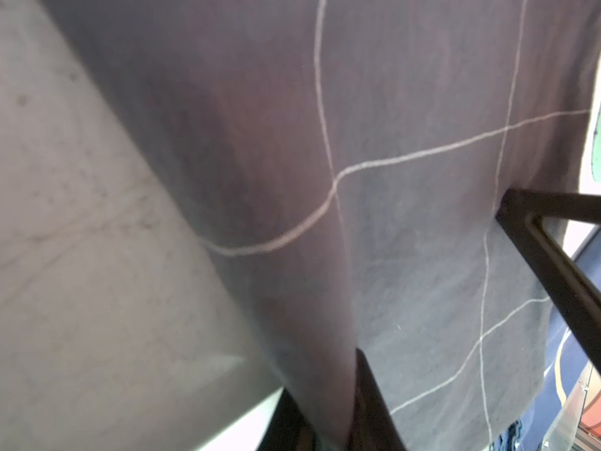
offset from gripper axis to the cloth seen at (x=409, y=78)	21 millimeters right, then 80 millimeters up.
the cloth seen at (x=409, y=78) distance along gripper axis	19 millimeters.
